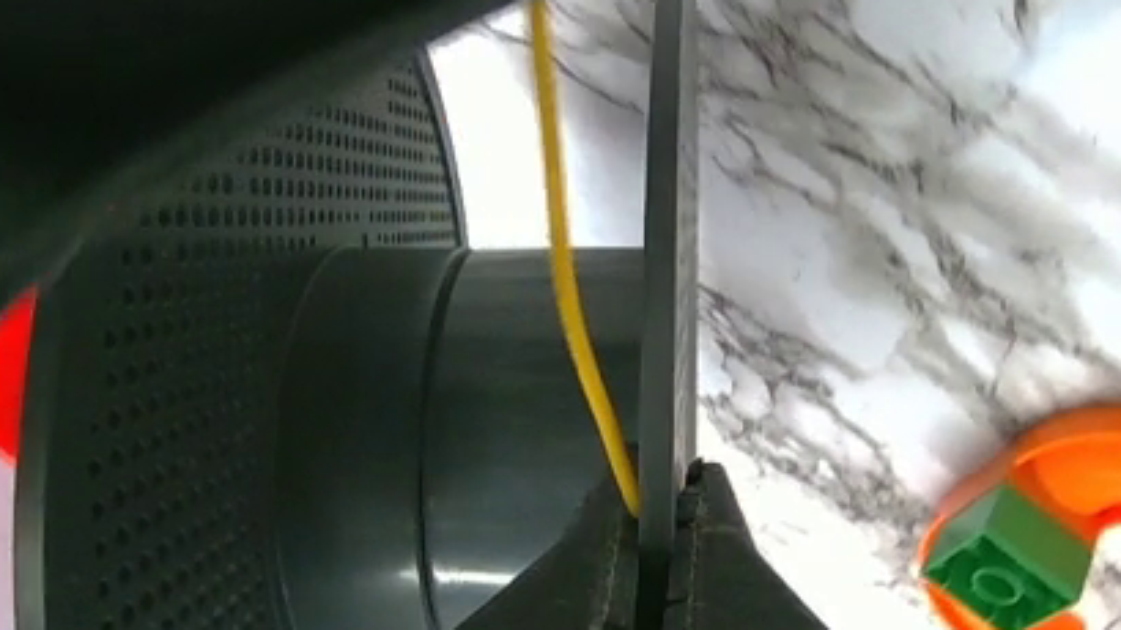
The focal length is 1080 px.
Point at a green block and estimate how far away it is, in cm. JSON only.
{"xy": [1004, 560], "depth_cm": 28.7}
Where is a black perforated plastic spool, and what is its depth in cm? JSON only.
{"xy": [146, 549], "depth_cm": 14.0}
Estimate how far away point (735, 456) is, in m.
0.370
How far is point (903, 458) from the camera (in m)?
0.333
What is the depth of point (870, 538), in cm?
36.4
